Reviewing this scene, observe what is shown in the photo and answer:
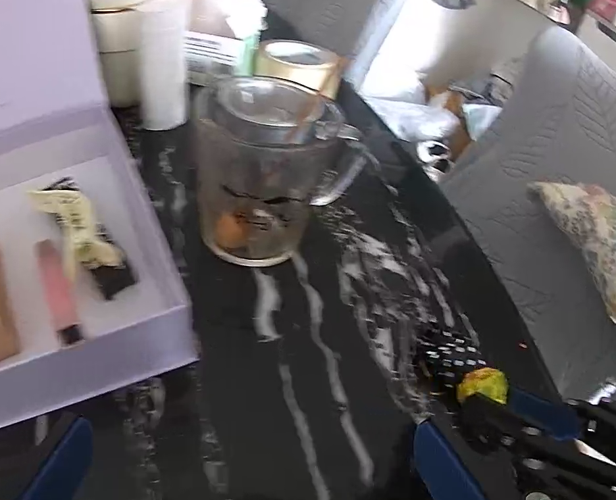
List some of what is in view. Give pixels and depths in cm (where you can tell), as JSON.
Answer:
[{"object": "lavender box", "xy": [16, 277], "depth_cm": 23.2}, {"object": "black marble desk", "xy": [305, 449], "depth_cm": 20.7}, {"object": "pink tube", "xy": [58, 294], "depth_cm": 17.8}, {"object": "tape roll", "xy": [299, 64]}, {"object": "glass mug", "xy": [259, 185]}]

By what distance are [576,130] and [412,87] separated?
1695 mm

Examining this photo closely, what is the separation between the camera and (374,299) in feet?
0.94

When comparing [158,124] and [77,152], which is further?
[158,124]

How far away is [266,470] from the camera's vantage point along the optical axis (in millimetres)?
194

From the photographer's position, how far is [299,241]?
310 millimetres

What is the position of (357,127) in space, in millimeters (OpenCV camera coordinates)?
(58, -140, 447)

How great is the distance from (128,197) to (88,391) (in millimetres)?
153

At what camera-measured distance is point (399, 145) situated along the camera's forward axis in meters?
0.44

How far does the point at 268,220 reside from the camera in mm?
241

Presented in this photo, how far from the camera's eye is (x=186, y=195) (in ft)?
1.05

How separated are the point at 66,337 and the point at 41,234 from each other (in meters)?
0.15

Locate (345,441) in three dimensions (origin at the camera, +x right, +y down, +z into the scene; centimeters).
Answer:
(2.4, 10.9, 21.4)

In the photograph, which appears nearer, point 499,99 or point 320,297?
point 320,297

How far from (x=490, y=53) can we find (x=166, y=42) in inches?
86.61

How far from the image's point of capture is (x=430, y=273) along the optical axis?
0.32 metres

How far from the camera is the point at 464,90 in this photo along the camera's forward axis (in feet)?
5.87

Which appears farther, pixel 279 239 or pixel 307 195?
pixel 279 239
